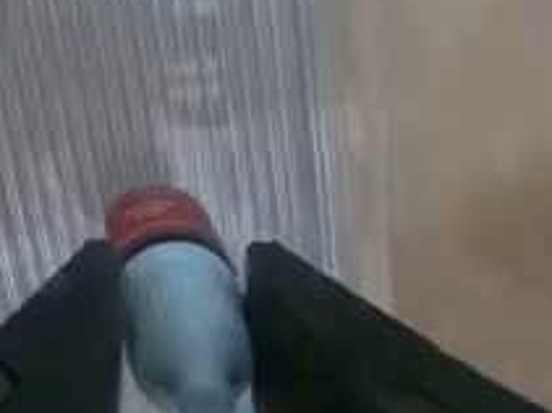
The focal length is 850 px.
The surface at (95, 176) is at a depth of 5.6 in.
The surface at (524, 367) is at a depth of 7.5 in.
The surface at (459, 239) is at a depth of 6.9 in.
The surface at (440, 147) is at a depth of 6.5 in.
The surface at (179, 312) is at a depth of 3.9 in.
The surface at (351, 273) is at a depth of 6.6 in.
